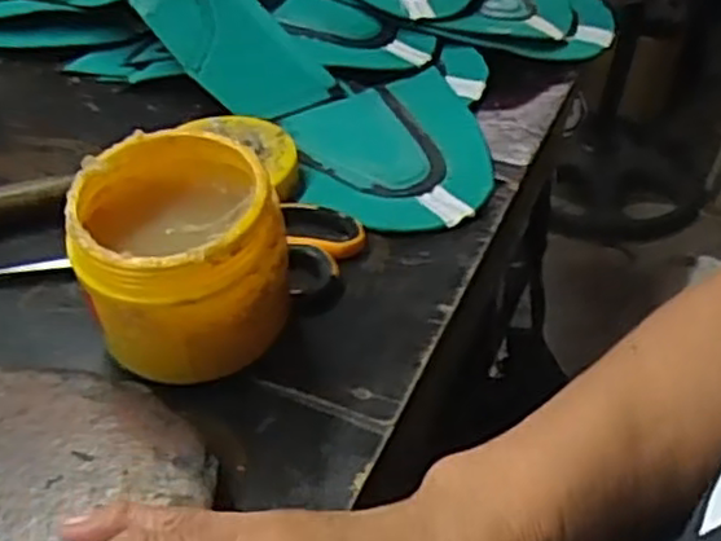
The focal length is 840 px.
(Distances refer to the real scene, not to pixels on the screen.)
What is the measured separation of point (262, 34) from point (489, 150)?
19.1 centimetres

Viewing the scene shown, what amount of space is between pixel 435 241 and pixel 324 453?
16.6 cm

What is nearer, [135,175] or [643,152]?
[135,175]

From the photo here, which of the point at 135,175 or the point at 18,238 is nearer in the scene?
the point at 135,175

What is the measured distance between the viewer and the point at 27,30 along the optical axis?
64.3 cm

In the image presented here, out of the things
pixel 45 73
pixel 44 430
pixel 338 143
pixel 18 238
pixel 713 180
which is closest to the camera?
pixel 44 430

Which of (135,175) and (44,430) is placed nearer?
(44,430)

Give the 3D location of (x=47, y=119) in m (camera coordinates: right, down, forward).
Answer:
(-0.216, -0.104, 0.587)

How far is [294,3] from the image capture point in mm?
653

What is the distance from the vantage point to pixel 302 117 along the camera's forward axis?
578 mm

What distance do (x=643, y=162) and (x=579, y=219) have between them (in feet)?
0.816

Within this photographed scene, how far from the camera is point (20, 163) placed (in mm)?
543

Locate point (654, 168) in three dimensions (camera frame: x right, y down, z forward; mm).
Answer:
(625, -216, 1771)

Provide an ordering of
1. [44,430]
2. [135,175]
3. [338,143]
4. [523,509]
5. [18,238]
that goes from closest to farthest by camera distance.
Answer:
[523,509]
[44,430]
[135,175]
[18,238]
[338,143]

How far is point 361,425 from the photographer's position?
38.8 centimetres

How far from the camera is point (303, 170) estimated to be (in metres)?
0.536

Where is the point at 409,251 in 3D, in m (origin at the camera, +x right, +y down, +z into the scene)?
(0.028, -0.011, 0.485)

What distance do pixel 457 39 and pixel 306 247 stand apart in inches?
10.62

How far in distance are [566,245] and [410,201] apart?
45.40 inches

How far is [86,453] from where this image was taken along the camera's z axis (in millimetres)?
348

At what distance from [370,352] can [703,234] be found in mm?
1426

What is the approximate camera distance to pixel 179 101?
0.609 m

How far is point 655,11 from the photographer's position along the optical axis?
6.761 ft
